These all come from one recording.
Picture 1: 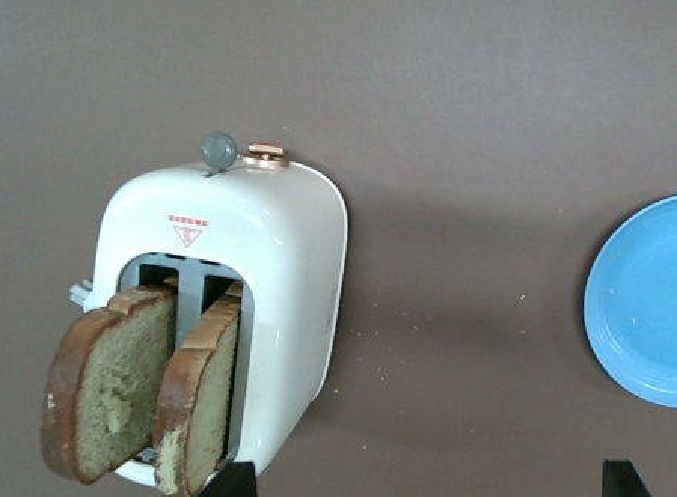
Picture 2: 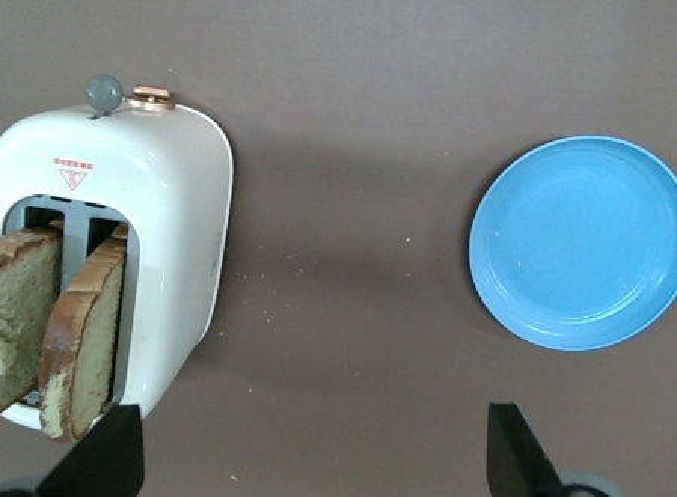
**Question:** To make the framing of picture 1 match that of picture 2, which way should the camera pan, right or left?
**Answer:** right

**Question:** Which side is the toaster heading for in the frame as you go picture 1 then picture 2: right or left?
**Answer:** left

